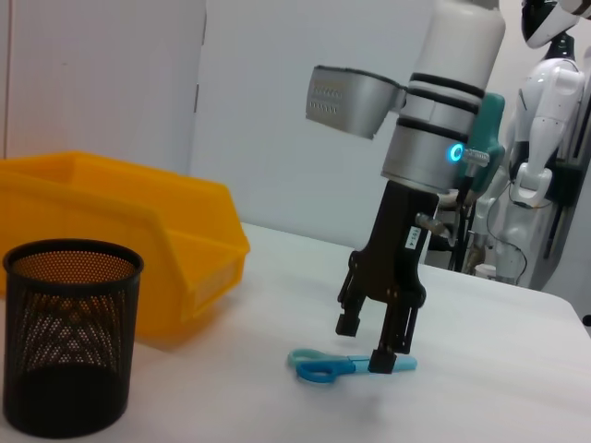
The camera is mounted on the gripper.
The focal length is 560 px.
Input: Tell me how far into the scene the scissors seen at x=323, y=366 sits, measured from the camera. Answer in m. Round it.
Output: 0.48
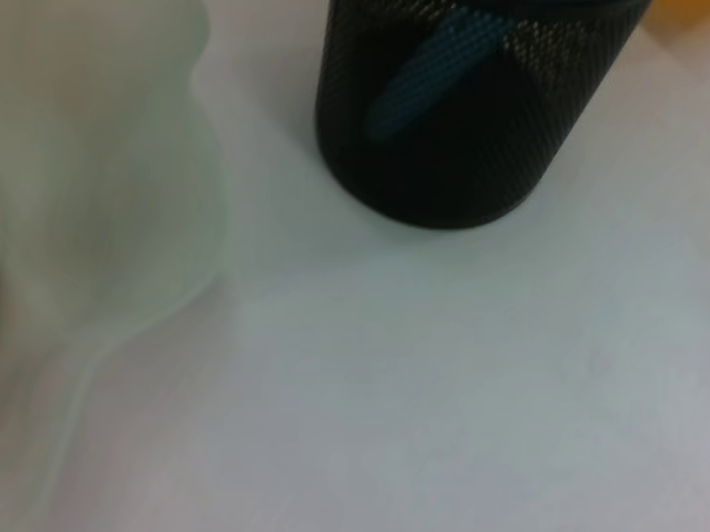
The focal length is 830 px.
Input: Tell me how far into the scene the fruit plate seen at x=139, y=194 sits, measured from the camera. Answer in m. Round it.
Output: 0.26
